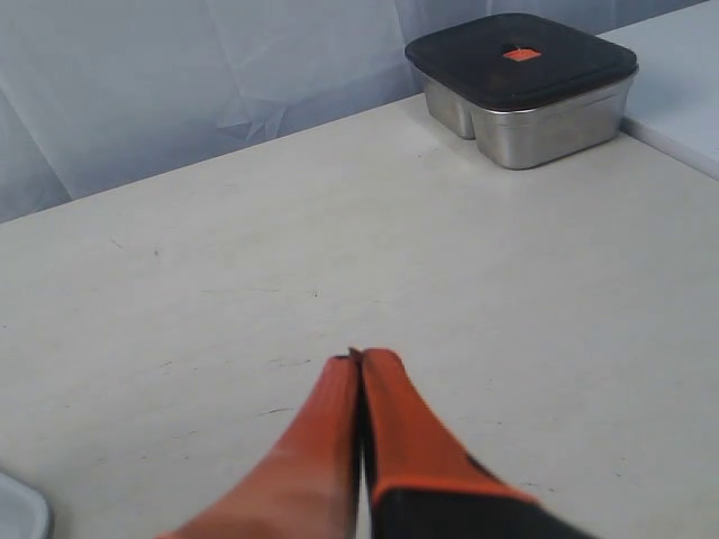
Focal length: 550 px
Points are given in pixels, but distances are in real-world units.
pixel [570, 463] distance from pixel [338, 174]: 36.2 cm.
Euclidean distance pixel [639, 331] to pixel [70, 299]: 44.0 cm.
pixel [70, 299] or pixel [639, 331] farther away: Pixel [70, 299].
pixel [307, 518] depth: 6.3 cm.
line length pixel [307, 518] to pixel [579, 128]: 48.7 cm.
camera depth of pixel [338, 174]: 56.5 cm.
